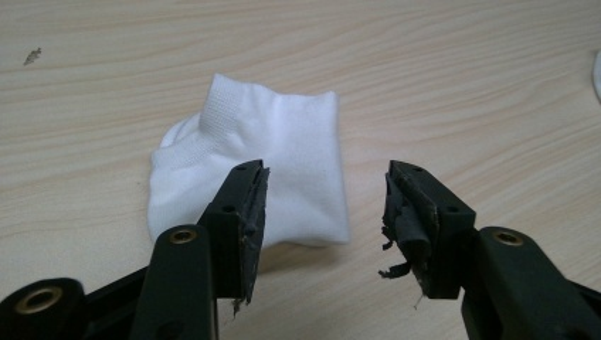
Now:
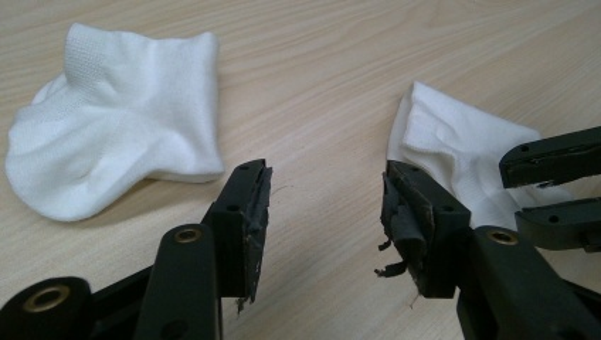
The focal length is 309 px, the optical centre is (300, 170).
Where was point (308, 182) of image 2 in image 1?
hidden
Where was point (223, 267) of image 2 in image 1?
on the gripper
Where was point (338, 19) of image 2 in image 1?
[518, 77]
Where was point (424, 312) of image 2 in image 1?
out of view
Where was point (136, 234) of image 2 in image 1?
[375, 275]
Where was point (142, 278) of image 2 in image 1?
on the gripper
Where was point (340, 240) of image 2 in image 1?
hidden
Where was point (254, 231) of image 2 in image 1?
on the gripper
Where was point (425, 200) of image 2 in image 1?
on the gripper
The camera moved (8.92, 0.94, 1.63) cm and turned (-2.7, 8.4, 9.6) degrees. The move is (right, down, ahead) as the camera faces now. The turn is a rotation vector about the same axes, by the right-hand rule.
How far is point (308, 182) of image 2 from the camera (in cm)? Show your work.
Same point in image 1: hidden, so can't triangulate
Estimated depth ≈ 15.7 cm
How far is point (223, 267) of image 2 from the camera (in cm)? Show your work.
Same point in image 1: it moves with the camera, so can't triangulate
Estimated depth ≈ 7.4 cm
